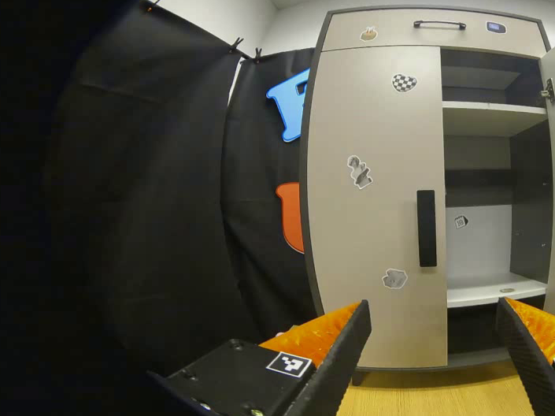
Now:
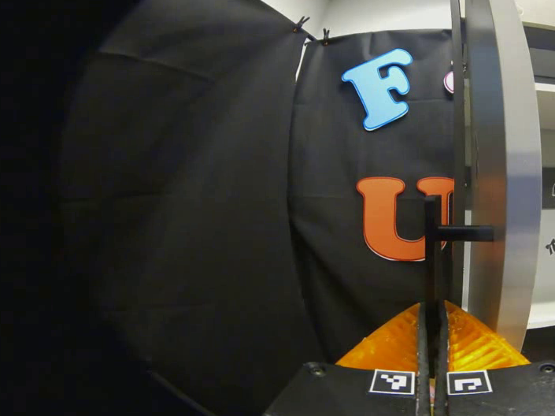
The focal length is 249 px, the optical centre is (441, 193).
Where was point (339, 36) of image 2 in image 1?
[269, 54]
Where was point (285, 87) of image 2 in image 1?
[219, 105]
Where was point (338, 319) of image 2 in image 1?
[271, 307]
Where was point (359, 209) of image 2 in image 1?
[279, 211]
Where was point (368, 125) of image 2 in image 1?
[285, 137]
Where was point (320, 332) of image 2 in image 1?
[258, 320]
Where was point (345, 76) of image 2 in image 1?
[269, 93]
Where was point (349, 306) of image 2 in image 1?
[278, 295]
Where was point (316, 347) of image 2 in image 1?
[255, 333]
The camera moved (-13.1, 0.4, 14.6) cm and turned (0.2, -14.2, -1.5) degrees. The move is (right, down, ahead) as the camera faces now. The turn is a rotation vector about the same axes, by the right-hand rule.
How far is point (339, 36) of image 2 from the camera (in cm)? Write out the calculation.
Match in image 1: (269, 54)
Lens distortion: too large to triangulate
Depth by eye ~ 75.2 cm
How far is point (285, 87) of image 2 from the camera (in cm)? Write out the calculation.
Match in image 1: (219, 105)
Lens distortion: too large to triangulate
Depth by eye ~ 62.2 cm
